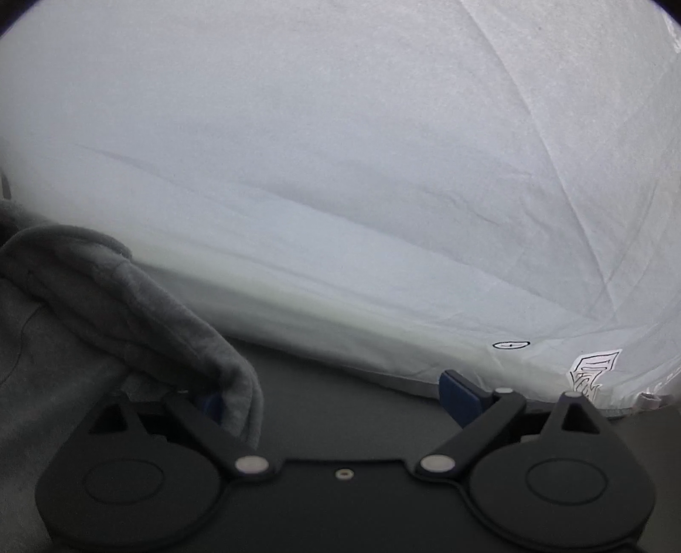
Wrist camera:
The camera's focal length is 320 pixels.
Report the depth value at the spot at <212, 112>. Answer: 8.5 centimeters
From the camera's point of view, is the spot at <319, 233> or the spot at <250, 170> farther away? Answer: the spot at <319, 233>
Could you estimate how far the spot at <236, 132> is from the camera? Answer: 9.2 centimeters
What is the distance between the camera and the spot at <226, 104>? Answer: 8.4 centimeters
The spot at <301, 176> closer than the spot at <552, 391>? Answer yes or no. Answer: yes
